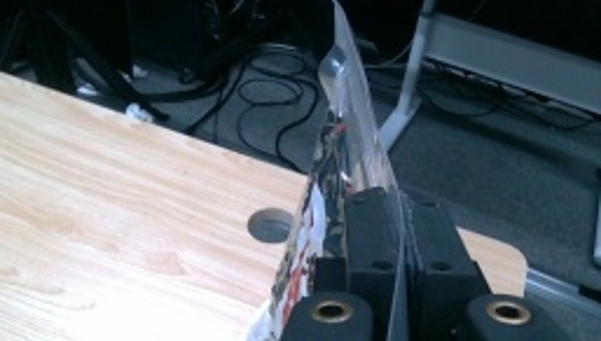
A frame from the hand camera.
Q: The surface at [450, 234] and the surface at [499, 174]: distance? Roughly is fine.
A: Just about 1.55 metres.
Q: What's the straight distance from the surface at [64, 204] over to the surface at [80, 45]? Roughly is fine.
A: Around 1.18 metres.
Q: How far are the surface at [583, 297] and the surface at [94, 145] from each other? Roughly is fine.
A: I get 1.14 metres.
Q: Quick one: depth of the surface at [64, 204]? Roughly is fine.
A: The surface at [64, 204] sits about 0.51 metres away.
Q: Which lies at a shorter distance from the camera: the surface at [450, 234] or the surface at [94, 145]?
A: the surface at [450, 234]
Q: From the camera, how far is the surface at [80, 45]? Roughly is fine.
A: 1.56 metres.
